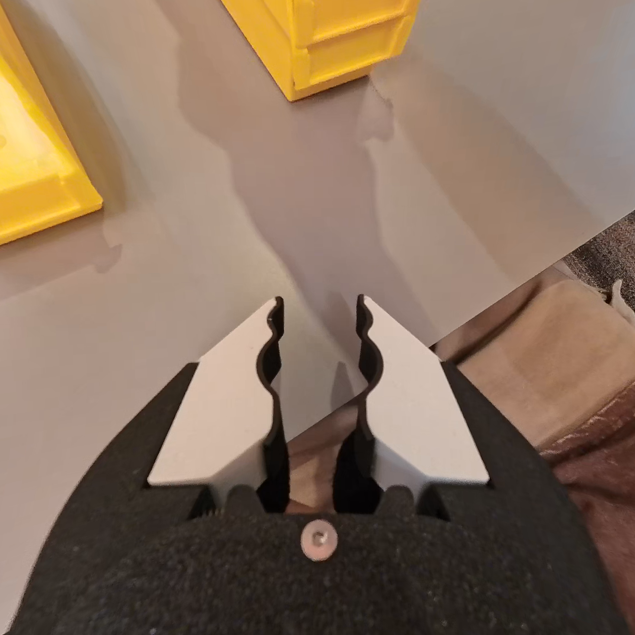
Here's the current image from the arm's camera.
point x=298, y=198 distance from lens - 22.5 cm
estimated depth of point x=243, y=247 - 21.0 cm
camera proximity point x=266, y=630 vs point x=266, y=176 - point x=266, y=630
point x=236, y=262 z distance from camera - 20.6 cm
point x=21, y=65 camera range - 17.1 cm
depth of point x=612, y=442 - 23.0 cm
